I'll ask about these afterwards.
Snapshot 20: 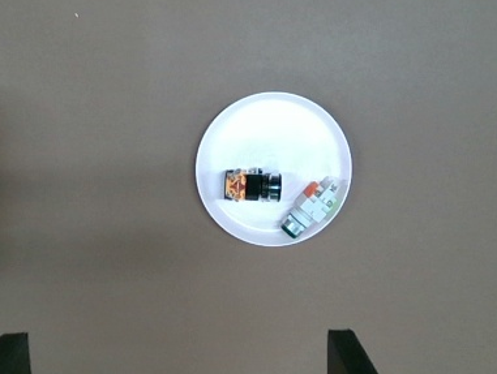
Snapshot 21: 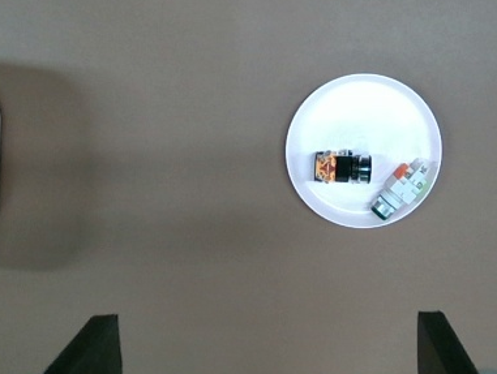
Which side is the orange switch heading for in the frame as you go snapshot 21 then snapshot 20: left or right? left
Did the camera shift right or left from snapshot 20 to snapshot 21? left
